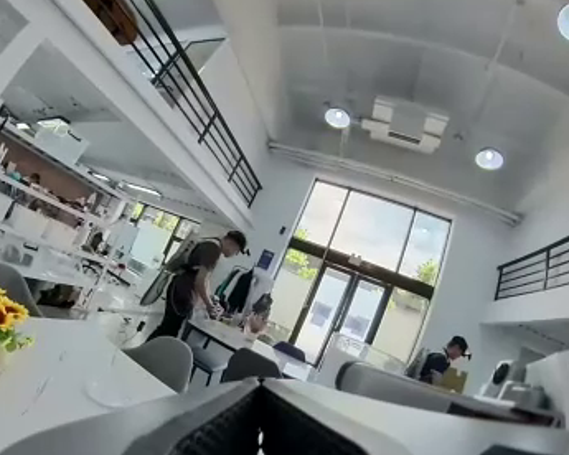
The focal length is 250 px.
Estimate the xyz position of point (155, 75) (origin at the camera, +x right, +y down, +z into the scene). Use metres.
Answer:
(-1.602, -2.030, 2.762)

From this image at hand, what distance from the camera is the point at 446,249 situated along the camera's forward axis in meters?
5.305

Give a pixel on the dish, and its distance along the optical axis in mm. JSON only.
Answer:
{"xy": [124, 393], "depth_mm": 571}

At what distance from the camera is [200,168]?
12.758ft

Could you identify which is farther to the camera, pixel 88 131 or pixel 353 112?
pixel 353 112

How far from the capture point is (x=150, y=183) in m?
5.070

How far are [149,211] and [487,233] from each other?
30.818 ft

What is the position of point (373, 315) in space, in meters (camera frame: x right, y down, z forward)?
(2.027, 1.938, 5.263)

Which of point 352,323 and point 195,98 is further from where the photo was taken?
point 352,323

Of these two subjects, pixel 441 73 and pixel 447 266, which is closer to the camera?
pixel 441 73

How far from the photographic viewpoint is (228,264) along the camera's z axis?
5985mm

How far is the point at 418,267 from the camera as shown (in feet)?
17.726

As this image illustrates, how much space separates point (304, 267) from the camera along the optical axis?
5.844m

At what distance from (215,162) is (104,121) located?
6.190ft

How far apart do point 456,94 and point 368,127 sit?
1881mm

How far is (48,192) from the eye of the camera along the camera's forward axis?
6.702 feet

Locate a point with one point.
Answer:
(259, 396)

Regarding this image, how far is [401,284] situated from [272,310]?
3.018 m

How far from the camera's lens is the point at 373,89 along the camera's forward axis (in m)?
4.975
